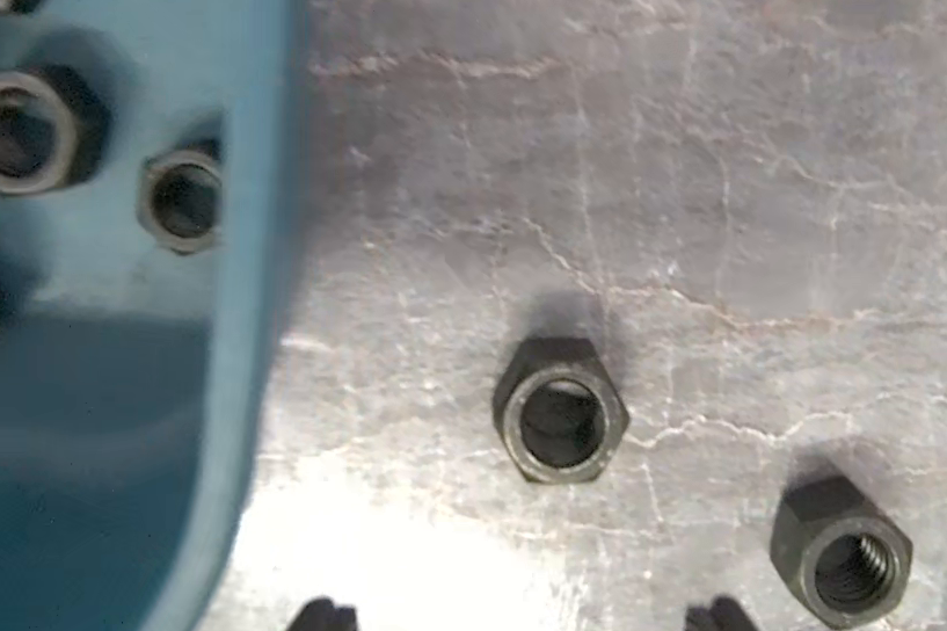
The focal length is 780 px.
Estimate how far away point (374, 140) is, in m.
0.152
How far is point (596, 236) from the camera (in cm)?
15.7
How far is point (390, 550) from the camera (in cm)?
16.3
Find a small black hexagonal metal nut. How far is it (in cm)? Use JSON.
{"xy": [837, 546], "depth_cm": 16.0}
